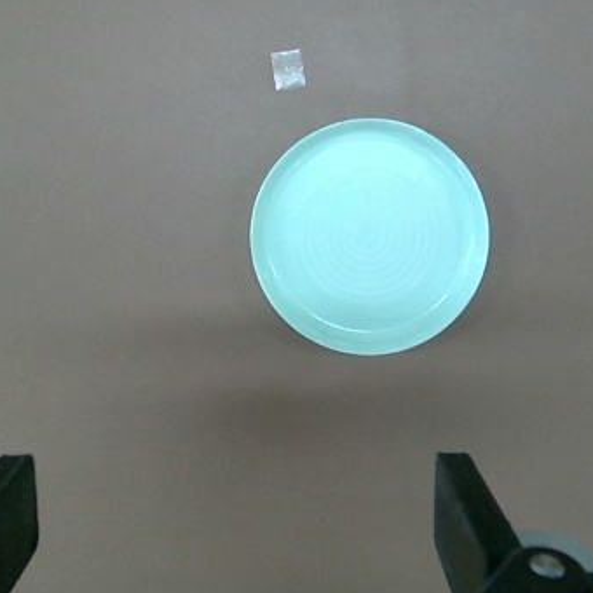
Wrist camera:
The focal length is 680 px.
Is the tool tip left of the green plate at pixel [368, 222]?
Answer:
Yes
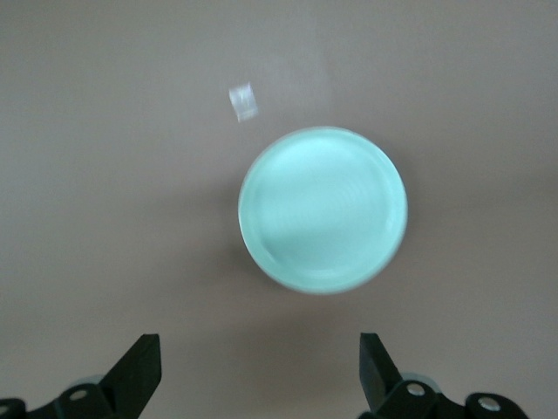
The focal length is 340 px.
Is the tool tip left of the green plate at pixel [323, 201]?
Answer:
Yes
